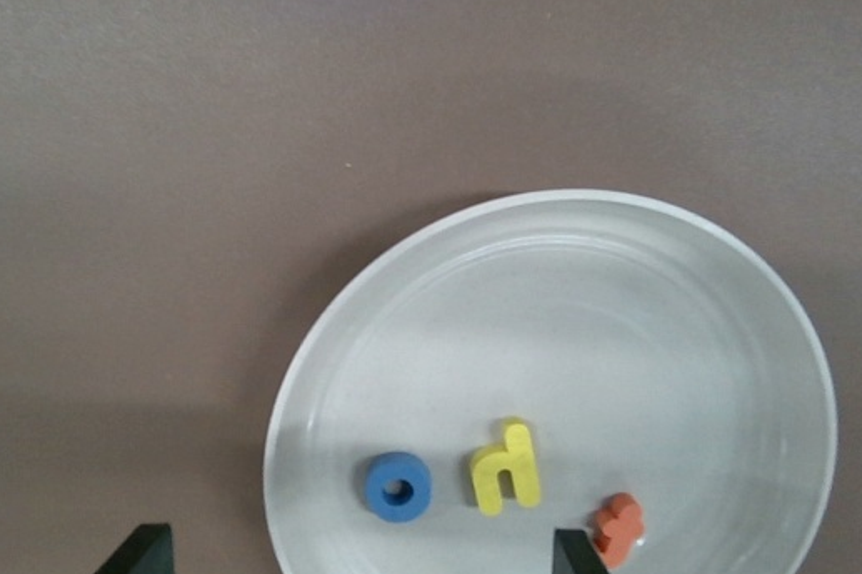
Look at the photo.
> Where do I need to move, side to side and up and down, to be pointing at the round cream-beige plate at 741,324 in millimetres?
right by 126, then up by 47
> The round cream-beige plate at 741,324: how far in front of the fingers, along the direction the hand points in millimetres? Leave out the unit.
64
